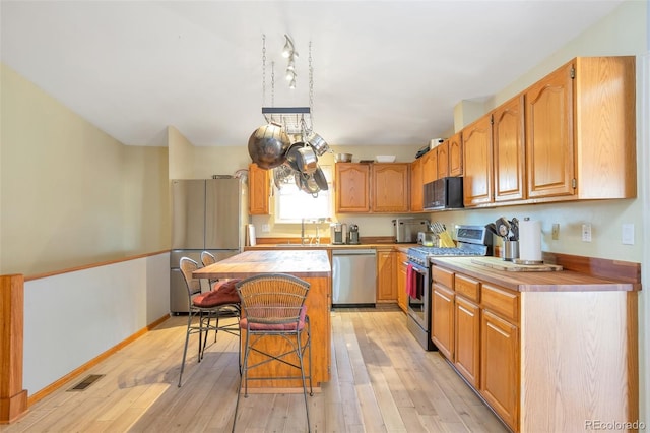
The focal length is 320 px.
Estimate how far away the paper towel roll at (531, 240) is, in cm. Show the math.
Edges: (529, 219), (530, 262)
Physical size: about 30.8 cm
Apparent size = sqrt((530 - 529)^2 + (262 - 219)^2) = 43 px
Distance from the camera = focal length * physical size / apparent size = 320 * 30.8 / 43 = 229.2 cm
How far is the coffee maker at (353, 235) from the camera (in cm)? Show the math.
Edges: (353, 224), (353, 244)
Physical size: about 32.7 cm
Apparent size = 244 - 224 = 20 px
Distance from the camera = focal length * physical size / apparent size = 320 * 32.7 / 20 = 523.2 cm
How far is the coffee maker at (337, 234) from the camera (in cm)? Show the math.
Edges: (338, 222), (338, 244)
Physical size: about 34.8 cm
Apparent size = 244 - 222 = 22 px
Distance from the camera = focal length * physical size / apparent size = 320 * 34.8 / 22 = 506.2 cm
